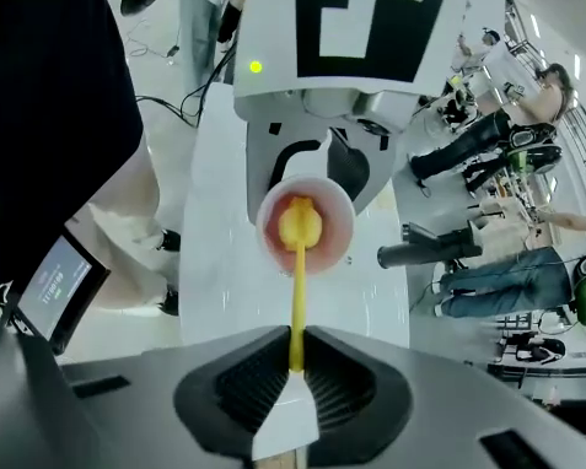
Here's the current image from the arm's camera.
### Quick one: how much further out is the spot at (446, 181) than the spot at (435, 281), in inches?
23.9 in

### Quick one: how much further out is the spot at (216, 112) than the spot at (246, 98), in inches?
7.7 in

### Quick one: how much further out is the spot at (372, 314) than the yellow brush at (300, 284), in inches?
7.1 in

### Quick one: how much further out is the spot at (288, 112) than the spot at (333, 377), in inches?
0.9 in

